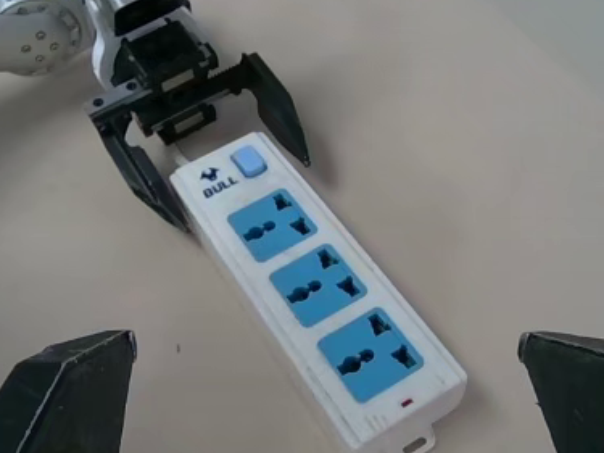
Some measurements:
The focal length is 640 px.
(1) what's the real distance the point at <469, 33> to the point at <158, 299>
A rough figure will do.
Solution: 11 inches
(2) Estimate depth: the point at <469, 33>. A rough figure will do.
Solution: 18 inches
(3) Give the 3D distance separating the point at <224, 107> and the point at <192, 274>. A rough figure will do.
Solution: 5 inches
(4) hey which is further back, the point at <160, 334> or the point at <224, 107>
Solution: The point at <224, 107>
